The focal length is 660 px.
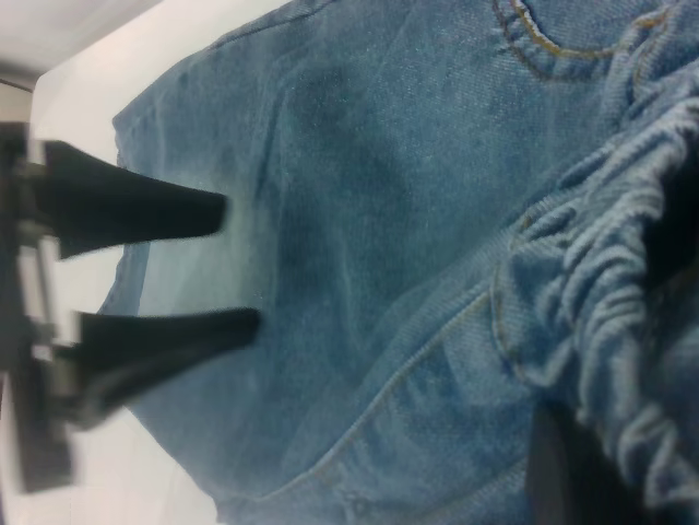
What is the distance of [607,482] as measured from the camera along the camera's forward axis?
0.317 ft

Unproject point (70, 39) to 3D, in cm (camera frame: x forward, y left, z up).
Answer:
(79.1, 32.2, 27.0)

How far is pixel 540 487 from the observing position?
0.118 metres

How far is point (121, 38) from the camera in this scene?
593mm

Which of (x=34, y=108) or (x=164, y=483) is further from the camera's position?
(x=34, y=108)

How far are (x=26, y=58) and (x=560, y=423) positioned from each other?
938mm

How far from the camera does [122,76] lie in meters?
0.583

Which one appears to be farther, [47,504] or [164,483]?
[47,504]

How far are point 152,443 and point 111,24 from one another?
0.480 m

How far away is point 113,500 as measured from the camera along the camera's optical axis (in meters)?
0.512

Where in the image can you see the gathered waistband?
(612, 318)

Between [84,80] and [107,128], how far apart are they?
0.324 ft

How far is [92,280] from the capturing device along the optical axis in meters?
0.590

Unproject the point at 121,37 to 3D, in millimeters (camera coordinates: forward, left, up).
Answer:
(594, 196, 205)

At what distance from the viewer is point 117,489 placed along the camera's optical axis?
507 mm

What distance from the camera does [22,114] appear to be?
0.924 m

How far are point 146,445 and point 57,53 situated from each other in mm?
586
